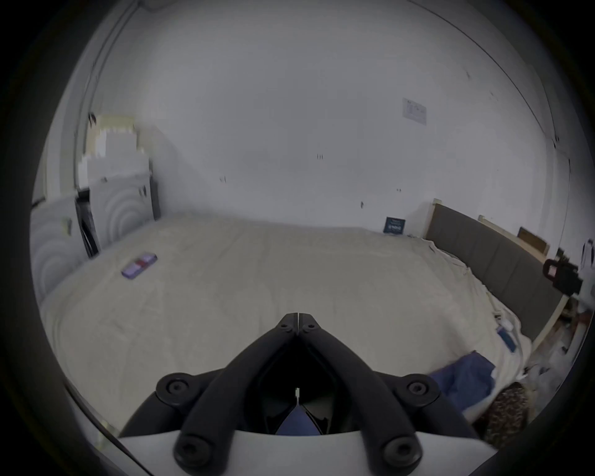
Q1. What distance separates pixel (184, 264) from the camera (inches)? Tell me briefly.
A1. In camera coordinates, pixel (184, 264) has a depth of 22.7 in.

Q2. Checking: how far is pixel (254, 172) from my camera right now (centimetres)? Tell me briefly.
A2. The estimated depth of pixel (254, 172) from the camera is 109.7 cm.

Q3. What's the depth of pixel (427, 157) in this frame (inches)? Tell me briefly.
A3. From where the picture was taken, pixel (427, 157) is about 39.9 in away.

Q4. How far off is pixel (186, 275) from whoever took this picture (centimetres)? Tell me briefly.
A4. The estimated depth of pixel (186, 275) from the camera is 52.5 cm.

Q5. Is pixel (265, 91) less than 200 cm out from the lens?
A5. Yes

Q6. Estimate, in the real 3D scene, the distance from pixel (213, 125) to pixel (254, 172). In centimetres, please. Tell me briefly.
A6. The vector from pixel (213, 125) to pixel (254, 172) has a length of 46.9 cm.

